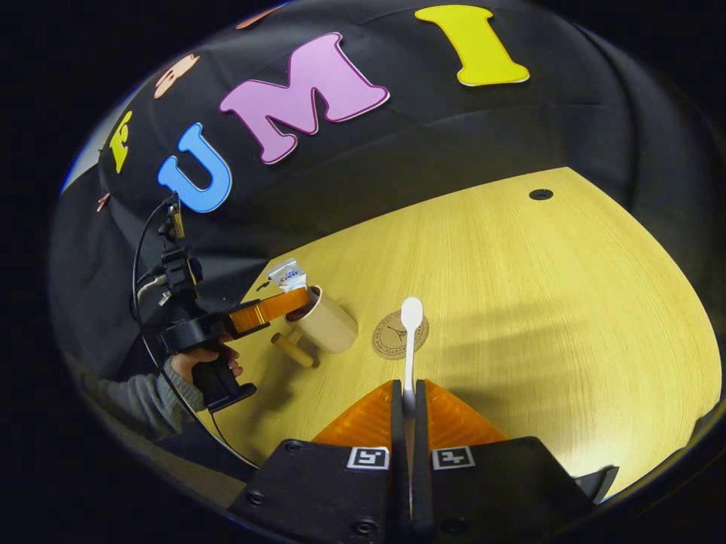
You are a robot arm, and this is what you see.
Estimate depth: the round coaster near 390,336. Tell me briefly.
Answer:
Looks like 32.3 cm.
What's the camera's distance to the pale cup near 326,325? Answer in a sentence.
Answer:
It's about 32.4 cm away.
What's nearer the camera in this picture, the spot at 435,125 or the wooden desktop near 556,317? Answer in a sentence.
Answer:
It's the wooden desktop near 556,317.
